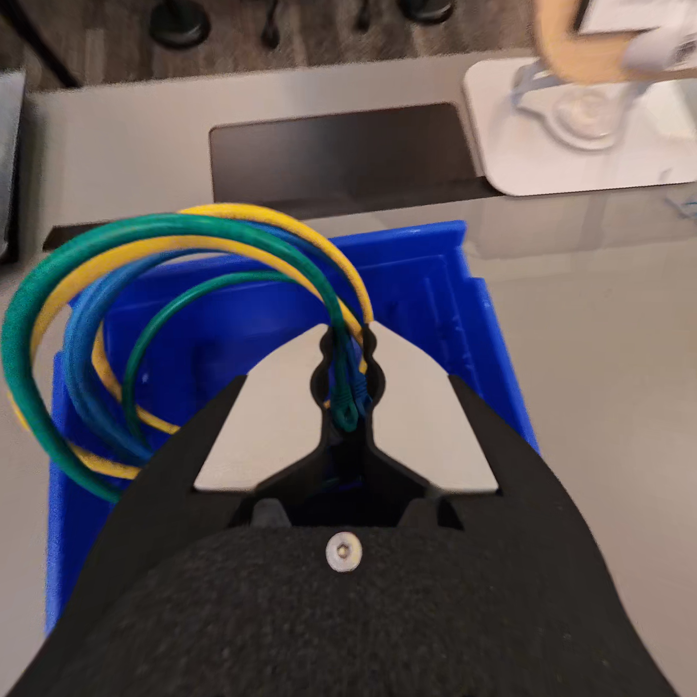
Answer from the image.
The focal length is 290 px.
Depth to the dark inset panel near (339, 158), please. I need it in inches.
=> 11.3 in
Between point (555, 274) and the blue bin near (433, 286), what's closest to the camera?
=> the blue bin near (433, 286)
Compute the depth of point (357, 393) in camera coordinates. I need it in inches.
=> 6.1 in
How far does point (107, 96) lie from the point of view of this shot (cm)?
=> 29.7 cm
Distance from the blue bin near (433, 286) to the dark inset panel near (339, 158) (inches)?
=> 7.3 in
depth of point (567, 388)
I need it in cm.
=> 24.3 cm
